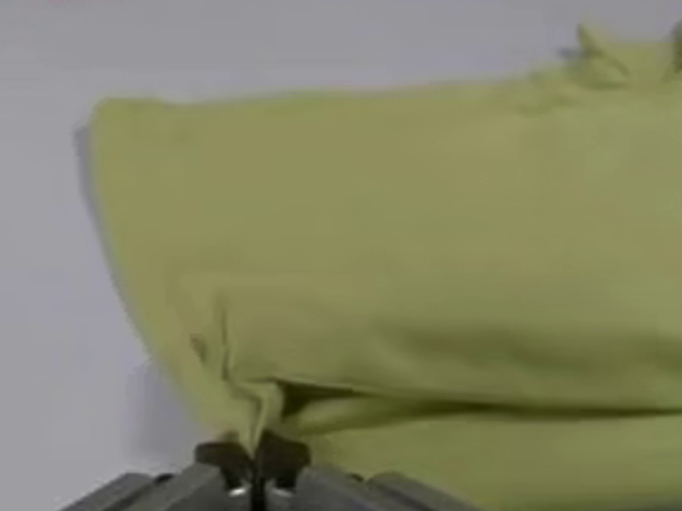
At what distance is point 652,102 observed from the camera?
1.531 ft

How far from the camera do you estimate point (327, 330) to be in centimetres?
27.2

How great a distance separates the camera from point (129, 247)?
0.316m

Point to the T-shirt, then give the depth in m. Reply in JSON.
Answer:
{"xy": [557, 268], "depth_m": 0.335}

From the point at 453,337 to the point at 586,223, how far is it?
121 millimetres

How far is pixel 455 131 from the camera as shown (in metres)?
0.411

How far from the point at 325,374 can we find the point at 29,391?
101mm

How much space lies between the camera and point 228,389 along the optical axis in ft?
0.851

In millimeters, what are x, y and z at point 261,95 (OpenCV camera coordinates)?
(-47, -92, 449)

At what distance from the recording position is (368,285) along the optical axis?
0.300 meters

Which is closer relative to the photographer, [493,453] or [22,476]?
[22,476]

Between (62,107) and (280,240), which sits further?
(62,107)

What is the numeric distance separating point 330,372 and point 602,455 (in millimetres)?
85

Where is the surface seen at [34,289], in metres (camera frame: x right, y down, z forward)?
(-0.122, 0.014, 0.296)

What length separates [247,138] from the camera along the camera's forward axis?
1.261 ft

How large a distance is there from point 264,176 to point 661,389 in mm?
180

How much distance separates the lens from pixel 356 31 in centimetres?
53.7

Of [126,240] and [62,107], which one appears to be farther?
[62,107]
